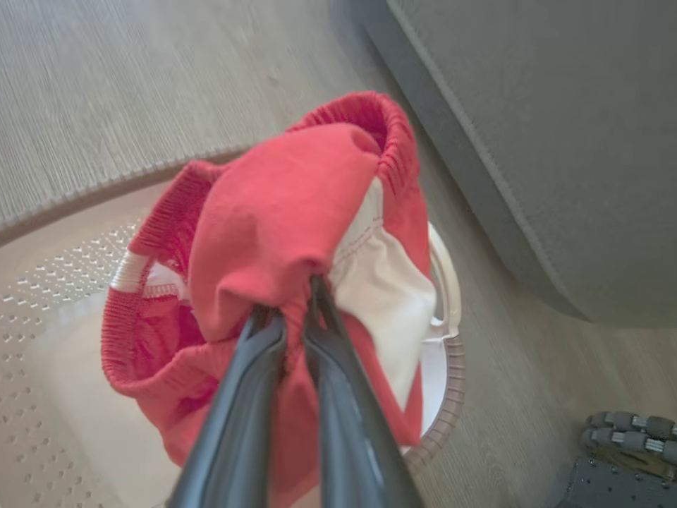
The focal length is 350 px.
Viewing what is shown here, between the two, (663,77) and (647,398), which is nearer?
(663,77)

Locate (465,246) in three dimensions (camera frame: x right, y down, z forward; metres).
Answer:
(0.156, -0.009, 0.445)

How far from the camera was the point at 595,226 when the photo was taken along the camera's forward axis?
28.3cm

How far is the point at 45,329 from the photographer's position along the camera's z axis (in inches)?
8.98

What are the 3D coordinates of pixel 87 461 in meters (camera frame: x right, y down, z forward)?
(-0.183, 0.152, 0.234)

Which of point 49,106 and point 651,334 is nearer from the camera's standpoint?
point 49,106

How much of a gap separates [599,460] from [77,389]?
521 mm

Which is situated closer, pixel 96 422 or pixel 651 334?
pixel 96 422

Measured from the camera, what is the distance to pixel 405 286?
3.94 inches

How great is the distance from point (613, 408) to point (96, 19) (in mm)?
791

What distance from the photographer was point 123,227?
0.209 metres

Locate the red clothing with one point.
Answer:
(278, 210)

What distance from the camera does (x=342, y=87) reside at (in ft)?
1.427

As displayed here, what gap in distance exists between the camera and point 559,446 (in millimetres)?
438

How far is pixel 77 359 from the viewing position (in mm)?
244

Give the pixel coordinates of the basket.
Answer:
(33, 210)

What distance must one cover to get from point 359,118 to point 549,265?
29.5cm

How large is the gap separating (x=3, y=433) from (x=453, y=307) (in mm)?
283

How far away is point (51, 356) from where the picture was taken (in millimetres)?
233
